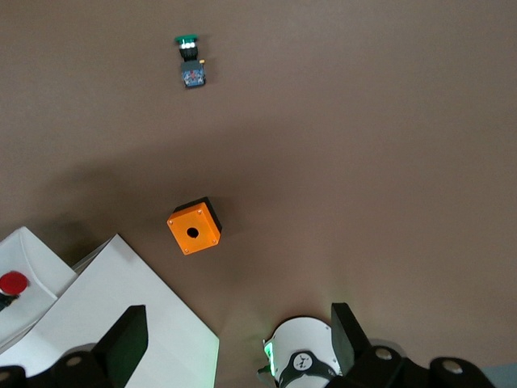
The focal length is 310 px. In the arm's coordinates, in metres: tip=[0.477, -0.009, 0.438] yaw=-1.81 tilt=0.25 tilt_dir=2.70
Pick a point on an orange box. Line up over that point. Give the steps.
Orange box: pixel (195, 225)
Spot straight below the gripper: (263, 142)
Gap right in the picture ≈ -0.125 m
Gap up in the picture ≈ -0.141 m
Picture right, in the arm's axes = (cos(yaw), sin(yaw)) = (cos(-1.81), sin(-1.81)) = (-0.237, -0.972)
Picture up, in the arm's axes = (-sin(yaw), cos(yaw)) = (0.972, -0.237)
Move = gap right * picture right + gap up * picture up = -0.125 * (-0.237, -0.972) + (-0.141) * (0.972, -0.237) = (-0.107, 0.155) m
Target = tip + move = (0.477, -0.009) + (-0.107, 0.155) = (0.370, 0.146) m
Distance to move = sqrt((-0.107)^2 + 0.155^2) = 0.188 m
Lined up before the move (within 0.02 m)? 0.188 >= 0.02, so no
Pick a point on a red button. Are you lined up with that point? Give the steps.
Red button: pixel (13, 282)
Spot straight below the gripper: (263, 142)
Gap right in the picture ≈ -0.349 m
Gap up in the picture ≈ -0.152 m
Picture right, in the arm's axes = (cos(yaw), sin(yaw)) = (cos(-1.81), sin(-1.81)) = (-0.237, -0.972)
Picture up, in the arm's axes = (-sin(yaw), cos(yaw)) = (0.972, -0.237)
Move = gap right * picture right + gap up * picture up = -0.349 * (-0.237, -0.972) + (-0.152) * (0.972, -0.237) = (-0.065, 0.375) m
Target = tip + move = (0.477, -0.009) + (-0.065, 0.375) = (0.412, 0.366) m
Distance to move = sqrt((-0.065)^2 + 0.375^2) = 0.381 m
Lined up (within 0.02 m)? 0.381 >= 0.02, so no
